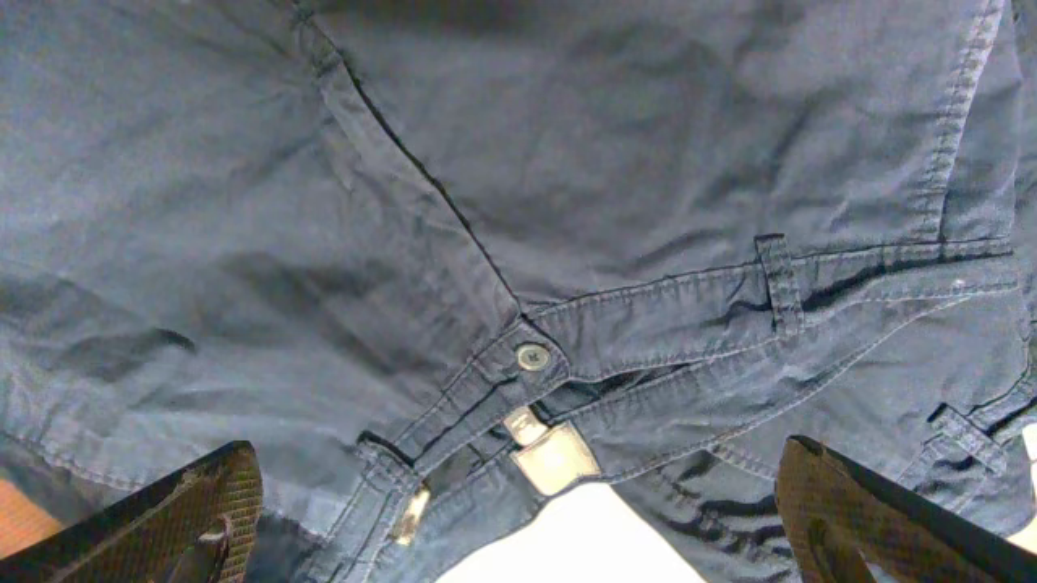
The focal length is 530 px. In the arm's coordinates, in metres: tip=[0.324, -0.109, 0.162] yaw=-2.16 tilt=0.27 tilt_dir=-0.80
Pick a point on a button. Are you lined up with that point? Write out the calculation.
Button: pixel (530, 355)
Spot straight below the gripper: (496, 304)
Error right in the image ≈ 0.017 m
Error up in the image ≈ -0.026 m
Image right, in the arm's axes = (cos(yaw), sin(yaw)) = (cos(-2.16), sin(-2.16)) = (-0.556, -0.831)
Image up, in the arm's axes = (-sin(yaw), cos(yaw)) = (0.831, -0.556)
Move = error right · image right + error up · image up = 0.017 · (-0.556, -0.831) + (-0.026) · (0.831, -0.556) = (-0.031, 0.000) m
Goal = tip + move = (0.324, -0.109) + (-0.031, 0.000) = (0.293, -0.109) m
Distance to move = √((-0.031)² + 0.000²) = 0.031 m
Lined up (within 0.02 m)? 0.031 ≥ 0.02, so no
